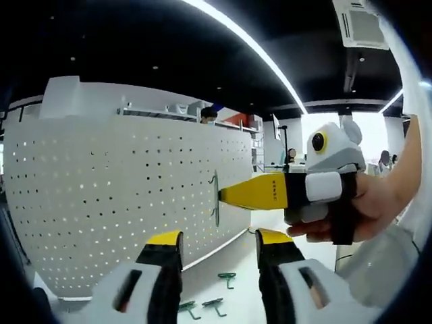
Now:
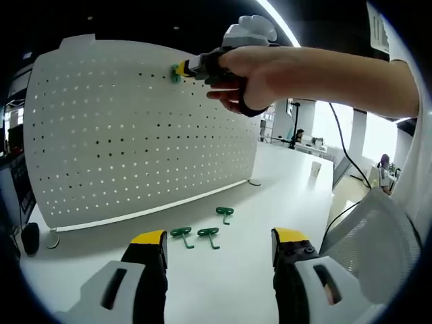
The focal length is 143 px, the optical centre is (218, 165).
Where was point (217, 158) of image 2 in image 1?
[211, 222]
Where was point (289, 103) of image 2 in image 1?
[277, 128]
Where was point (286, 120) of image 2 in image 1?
[276, 145]
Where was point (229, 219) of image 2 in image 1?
[232, 282]
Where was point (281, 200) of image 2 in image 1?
hidden
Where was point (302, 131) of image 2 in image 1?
[293, 149]
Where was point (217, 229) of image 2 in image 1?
[221, 299]
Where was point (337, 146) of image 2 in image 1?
hidden
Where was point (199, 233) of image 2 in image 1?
[203, 304]
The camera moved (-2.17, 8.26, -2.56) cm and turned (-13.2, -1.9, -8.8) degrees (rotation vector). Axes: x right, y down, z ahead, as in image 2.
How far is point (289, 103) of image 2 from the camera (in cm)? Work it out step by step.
Same point in image 1: (277, 128)
Lens distortion: too large to triangulate
Depth by eye: about 177.2 cm
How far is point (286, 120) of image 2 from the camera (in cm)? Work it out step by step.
Same point in image 1: (276, 145)
Lens distortion: too large to triangulate
Depth by eye: about 463.4 cm
